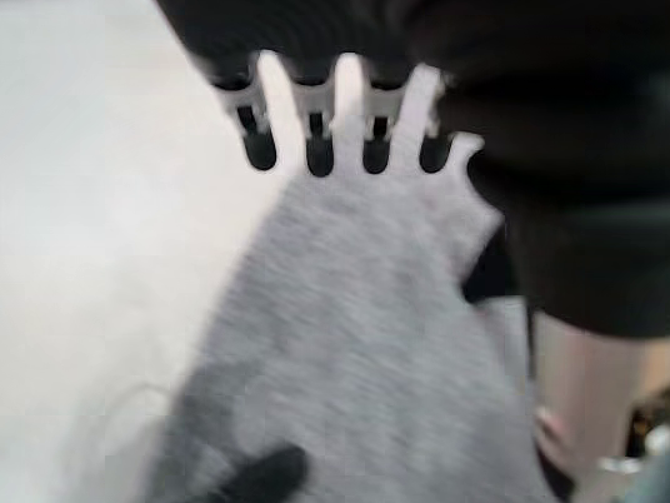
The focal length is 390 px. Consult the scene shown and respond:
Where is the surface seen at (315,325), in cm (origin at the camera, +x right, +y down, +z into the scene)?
(-3.1, 11.9, 62.1)

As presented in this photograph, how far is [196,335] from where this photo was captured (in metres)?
0.599

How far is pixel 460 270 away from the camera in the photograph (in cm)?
69.1

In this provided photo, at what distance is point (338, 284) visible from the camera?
656mm

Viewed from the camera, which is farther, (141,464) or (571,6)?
(141,464)

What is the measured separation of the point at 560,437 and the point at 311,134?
0.126m

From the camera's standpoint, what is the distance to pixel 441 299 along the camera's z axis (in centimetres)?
66.4

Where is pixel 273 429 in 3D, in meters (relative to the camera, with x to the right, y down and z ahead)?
(-0.087, 0.251, 0.551)

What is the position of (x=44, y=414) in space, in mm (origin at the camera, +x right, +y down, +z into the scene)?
(-388, 219, 537)

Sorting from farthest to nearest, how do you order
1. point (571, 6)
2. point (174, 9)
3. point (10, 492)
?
point (10, 492)
point (174, 9)
point (571, 6)

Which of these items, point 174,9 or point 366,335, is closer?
point 174,9

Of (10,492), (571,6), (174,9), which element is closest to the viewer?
(571,6)

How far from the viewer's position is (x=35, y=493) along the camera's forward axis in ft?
1.647

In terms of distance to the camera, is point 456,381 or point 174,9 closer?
point 174,9

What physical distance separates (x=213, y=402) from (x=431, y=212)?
19.44 inches

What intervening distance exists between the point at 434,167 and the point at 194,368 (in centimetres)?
52.6

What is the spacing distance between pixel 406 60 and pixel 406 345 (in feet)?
1.956

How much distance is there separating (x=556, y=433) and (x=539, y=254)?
0.046 meters

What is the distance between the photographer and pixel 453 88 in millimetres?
55

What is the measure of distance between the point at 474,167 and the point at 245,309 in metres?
0.596

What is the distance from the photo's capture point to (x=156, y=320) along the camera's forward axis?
1.983ft

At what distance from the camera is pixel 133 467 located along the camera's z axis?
20.50 inches

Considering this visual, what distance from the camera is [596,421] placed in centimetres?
6.9
